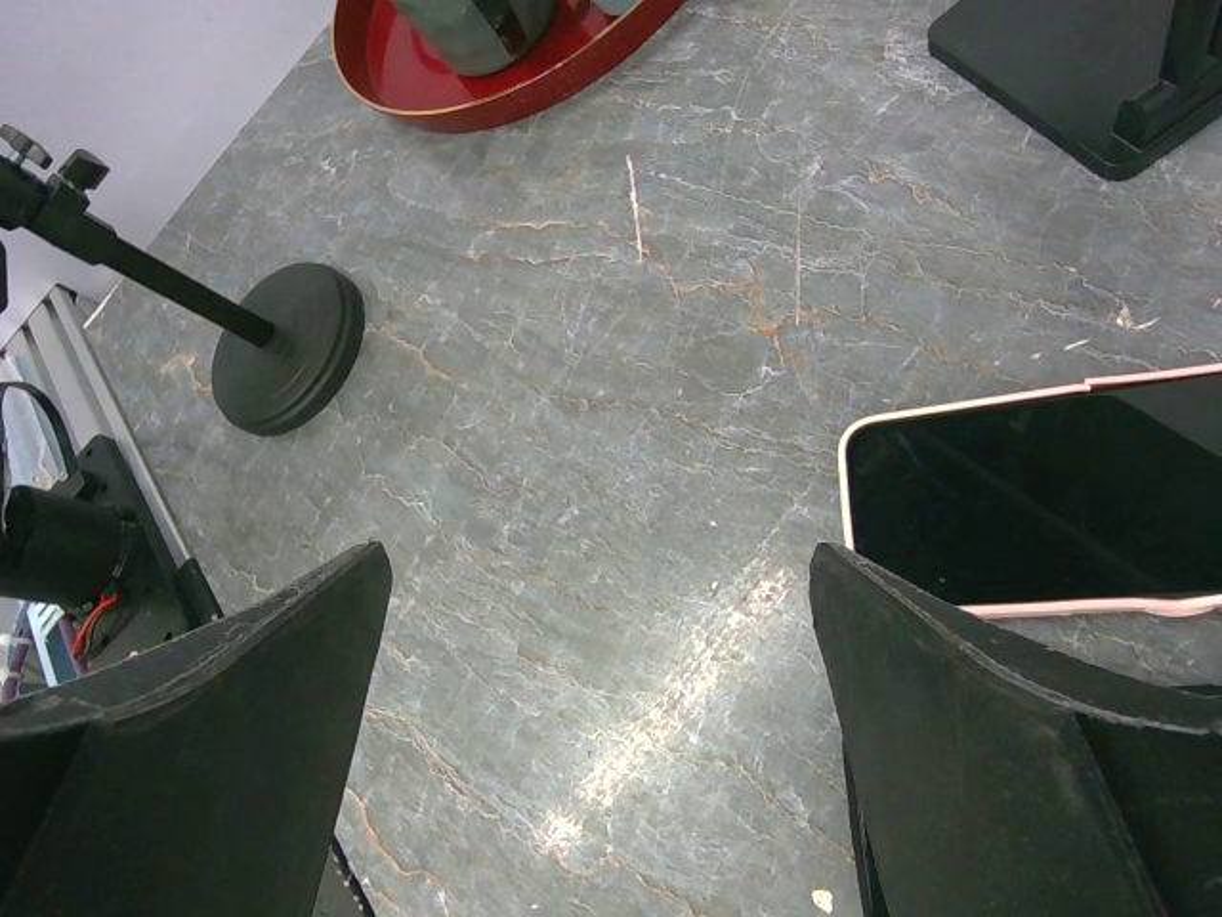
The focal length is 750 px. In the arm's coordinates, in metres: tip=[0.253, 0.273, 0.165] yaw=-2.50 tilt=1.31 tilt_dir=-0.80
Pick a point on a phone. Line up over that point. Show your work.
Phone: pixel (1041, 490)
Where the gripper would land: (775, 665)
Offset right in the image: about 0.097 m
Offset up in the image: about 0.048 m
Image right, in the arm's axes = (cos(yaw), sin(yaw)) = (cos(-2.50), sin(-2.50)) = (-0.801, -0.598)
Image up, in the arm's axes = (-sin(yaw), cos(yaw)) = (0.598, -0.801)
Move = offset right * image right + offset up * image up = 0.097 * (-0.801, -0.598) + 0.048 * (0.598, -0.801) = (-0.049, -0.096) m
Goal = tip + move = (0.253, 0.273) + (-0.049, -0.096) = (0.204, 0.177) m
Length of the move = sqrt((-0.049)^2 + (-0.096)^2) = 0.108 m
Already lined up (within 0.02 m)? 0.108 >= 0.02, so no
